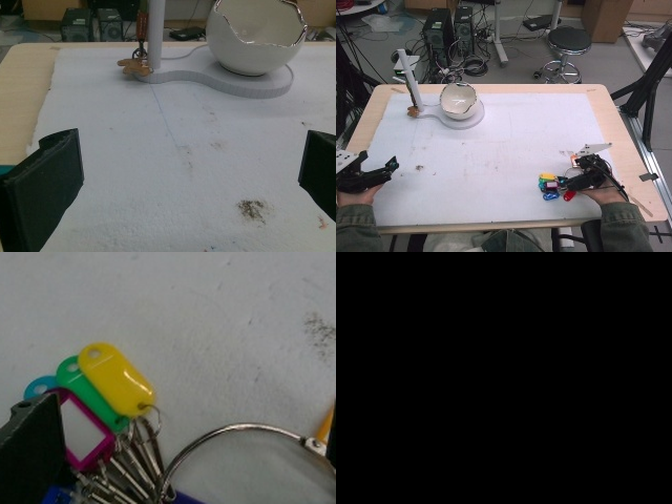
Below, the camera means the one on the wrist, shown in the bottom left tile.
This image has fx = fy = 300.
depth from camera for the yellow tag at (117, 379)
That's 14.4 centimeters.
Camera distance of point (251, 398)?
Somewhere near 14.3 centimeters.
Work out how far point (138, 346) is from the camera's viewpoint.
Around 15.8 centimeters.
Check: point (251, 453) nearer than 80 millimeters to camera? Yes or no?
No
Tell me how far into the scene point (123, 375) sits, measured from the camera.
Somewhere near 14.5 centimeters.
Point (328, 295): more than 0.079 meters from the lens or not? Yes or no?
Yes
